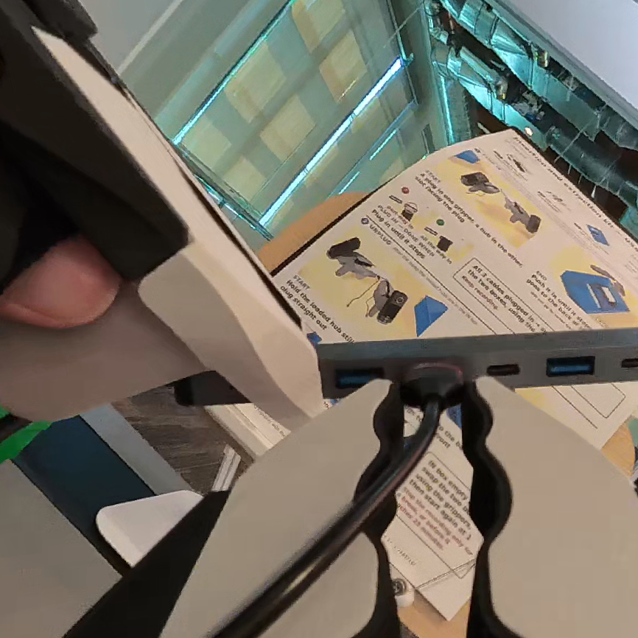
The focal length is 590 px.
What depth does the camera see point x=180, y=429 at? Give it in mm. It's about 2733mm away.
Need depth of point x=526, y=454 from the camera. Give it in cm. It's about 9.5cm away.
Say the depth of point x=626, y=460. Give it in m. I'd estimate 0.420m.
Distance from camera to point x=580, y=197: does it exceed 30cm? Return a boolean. true
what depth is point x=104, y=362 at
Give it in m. I'd say 0.135m.
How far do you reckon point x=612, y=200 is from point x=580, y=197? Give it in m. Estimated: 4.804m.
